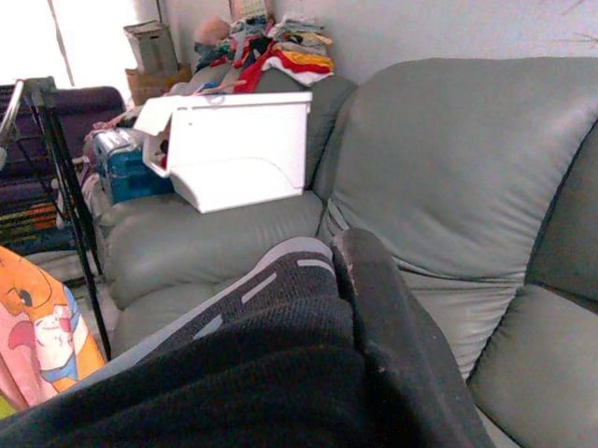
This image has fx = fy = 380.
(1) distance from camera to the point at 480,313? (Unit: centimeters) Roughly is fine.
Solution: 66
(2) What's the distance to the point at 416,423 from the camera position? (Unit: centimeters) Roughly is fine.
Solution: 6
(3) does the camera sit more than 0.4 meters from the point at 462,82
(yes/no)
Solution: yes
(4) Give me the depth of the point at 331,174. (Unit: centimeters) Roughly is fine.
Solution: 101
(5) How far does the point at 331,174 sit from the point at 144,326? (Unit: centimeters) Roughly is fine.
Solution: 58
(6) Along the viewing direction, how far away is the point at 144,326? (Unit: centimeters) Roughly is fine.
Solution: 75
